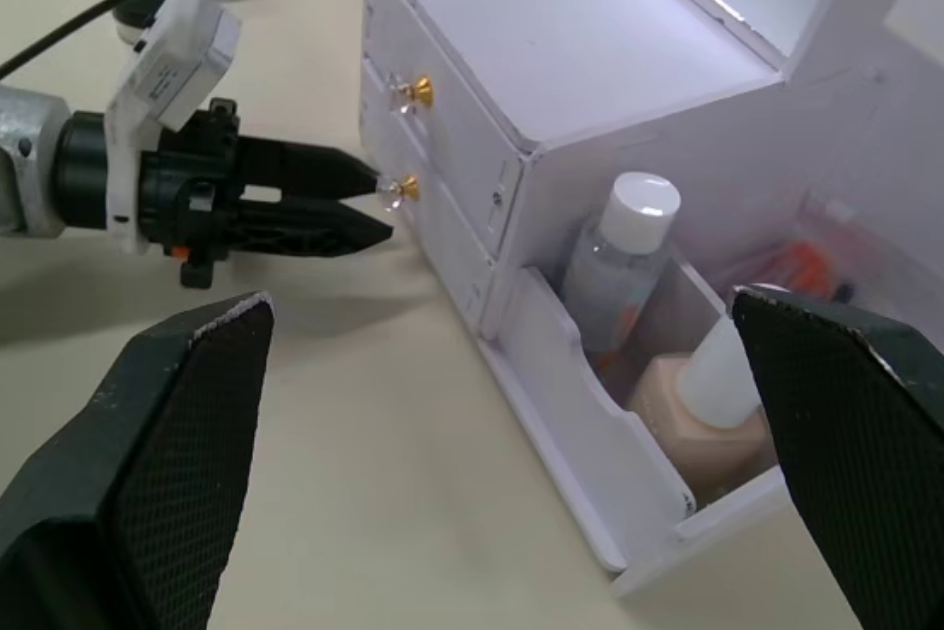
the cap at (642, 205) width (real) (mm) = 22
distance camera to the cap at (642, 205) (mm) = 226
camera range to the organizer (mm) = 270
